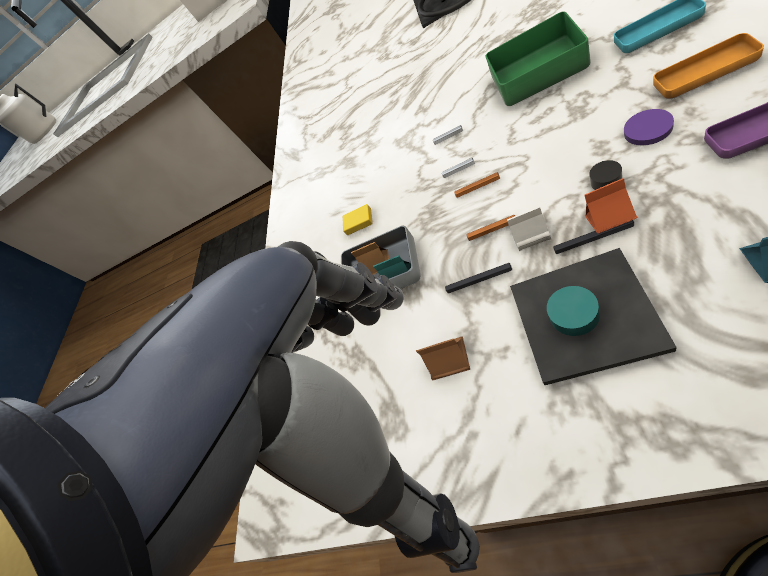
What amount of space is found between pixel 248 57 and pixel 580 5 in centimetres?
192.0

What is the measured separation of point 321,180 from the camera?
931mm

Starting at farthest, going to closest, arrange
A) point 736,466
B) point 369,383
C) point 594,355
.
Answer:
point 369,383 > point 594,355 > point 736,466

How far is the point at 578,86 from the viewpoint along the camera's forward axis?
69.3 centimetres

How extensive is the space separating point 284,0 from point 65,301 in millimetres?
2971

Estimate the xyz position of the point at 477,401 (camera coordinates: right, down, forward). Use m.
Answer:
(0.118, 0.143, 0.514)

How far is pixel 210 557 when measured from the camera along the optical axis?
167.3cm

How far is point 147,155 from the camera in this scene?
263.8 centimetres

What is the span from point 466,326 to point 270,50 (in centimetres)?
220.4

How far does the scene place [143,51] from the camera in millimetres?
2681

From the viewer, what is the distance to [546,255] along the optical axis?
1.860ft

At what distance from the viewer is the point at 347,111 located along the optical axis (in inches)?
40.45

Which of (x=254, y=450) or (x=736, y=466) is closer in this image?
(x=254, y=450)

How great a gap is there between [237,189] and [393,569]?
2.523 meters

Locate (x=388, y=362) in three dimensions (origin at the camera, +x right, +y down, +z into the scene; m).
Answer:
(0.007, 0.111, 0.606)

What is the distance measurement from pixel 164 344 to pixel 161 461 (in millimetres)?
27

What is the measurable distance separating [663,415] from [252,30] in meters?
2.419

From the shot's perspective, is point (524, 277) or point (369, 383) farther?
point (369, 383)

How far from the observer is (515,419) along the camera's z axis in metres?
0.482

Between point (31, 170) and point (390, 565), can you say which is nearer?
point (390, 565)

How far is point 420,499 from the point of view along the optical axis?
5.09 inches

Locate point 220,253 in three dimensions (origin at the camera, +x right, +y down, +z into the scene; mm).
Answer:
(-1105, -233, 2752)

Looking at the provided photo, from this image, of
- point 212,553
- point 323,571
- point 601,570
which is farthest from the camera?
point 212,553
